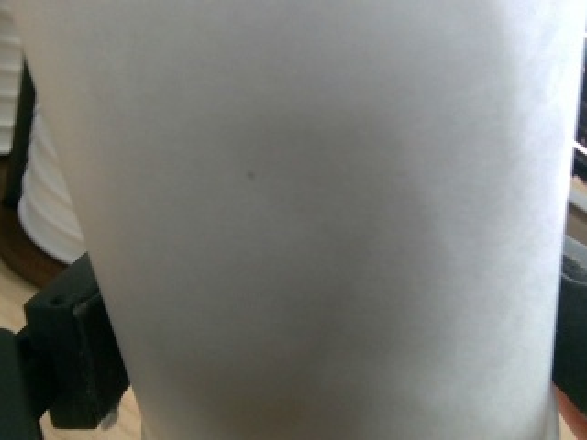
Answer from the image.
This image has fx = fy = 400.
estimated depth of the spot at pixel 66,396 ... 6.8 centimetres
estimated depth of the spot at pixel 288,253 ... 4.5 centimetres
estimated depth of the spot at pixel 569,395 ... 7.2 centimetres
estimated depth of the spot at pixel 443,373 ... 5.1 centimetres
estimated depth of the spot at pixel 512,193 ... 4.4 centimetres
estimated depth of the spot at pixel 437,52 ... 3.7 centimetres
